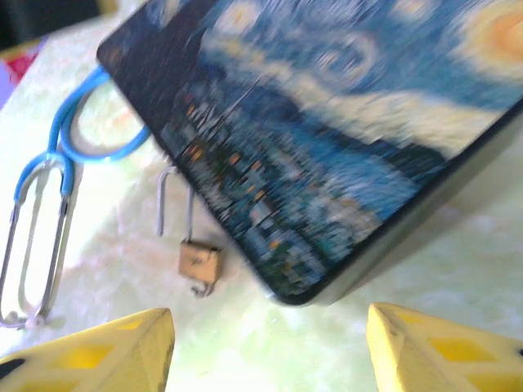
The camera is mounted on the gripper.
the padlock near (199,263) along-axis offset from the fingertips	4.5 inches
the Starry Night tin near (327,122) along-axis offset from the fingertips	3.4 inches
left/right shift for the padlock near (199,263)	Left by 1.9 inches
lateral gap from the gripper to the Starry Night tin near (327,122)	Right by 1.1 inches
